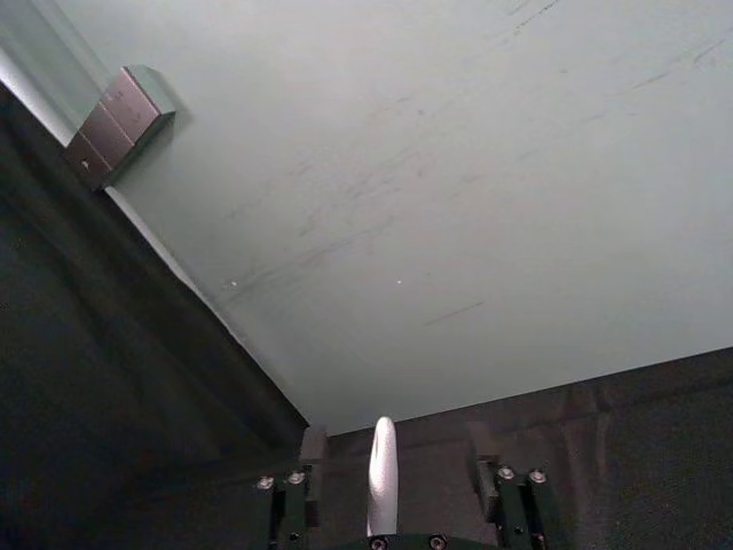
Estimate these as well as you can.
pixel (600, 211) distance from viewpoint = 0.601 metres
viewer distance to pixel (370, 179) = 0.694 metres
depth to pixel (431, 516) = 0.351 metres
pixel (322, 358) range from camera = 0.928 metres
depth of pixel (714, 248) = 0.576 metres
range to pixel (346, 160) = 0.693 metres
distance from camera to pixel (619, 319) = 0.667 metres
